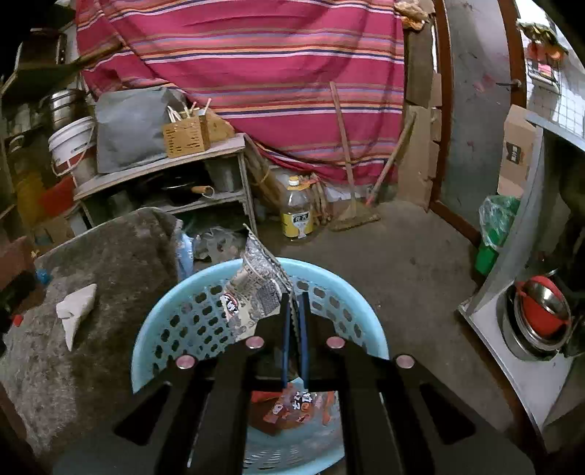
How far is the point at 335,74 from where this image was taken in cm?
95.4

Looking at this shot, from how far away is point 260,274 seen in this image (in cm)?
14.3

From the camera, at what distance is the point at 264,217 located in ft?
4.11

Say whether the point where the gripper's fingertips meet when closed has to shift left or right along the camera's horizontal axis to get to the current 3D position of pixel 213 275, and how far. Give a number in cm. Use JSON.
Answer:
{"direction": "left", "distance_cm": 10.0}

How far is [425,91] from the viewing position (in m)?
1.01

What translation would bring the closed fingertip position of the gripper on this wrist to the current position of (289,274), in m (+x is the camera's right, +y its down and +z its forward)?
(-0.006, 0.007, 0.150)

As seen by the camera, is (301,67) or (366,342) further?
(301,67)

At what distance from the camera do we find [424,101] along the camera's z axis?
3.464 feet

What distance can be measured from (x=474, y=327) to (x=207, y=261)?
112.1 centimetres

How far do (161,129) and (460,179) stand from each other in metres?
1.55

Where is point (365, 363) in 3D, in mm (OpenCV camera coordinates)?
(24, 41, 63)

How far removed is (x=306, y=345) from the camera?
7.8cm

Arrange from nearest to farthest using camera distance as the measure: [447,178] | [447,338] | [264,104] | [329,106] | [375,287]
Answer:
[447,338] → [375,287] → [264,104] → [329,106] → [447,178]

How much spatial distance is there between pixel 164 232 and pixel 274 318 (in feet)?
1.42

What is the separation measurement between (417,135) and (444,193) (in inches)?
16.54

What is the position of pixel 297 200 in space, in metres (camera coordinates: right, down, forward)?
(0.021, -0.189, 1.061)

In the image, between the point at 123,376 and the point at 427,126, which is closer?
the point at 123,376

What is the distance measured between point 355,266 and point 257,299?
0.91m

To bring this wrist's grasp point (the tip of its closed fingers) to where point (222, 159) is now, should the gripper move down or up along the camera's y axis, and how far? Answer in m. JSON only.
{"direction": "up", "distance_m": 0.340}

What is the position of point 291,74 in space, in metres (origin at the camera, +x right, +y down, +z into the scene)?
(-0.009, -0.828, 0.903)

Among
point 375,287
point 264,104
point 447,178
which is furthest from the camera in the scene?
point 447,178

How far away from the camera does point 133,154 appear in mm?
685

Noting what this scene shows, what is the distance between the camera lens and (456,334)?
63.7 centimetres

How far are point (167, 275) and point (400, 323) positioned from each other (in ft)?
2.54

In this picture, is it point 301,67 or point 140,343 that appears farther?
point 301,67

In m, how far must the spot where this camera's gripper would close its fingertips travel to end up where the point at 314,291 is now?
0.15

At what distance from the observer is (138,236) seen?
1.178 feet
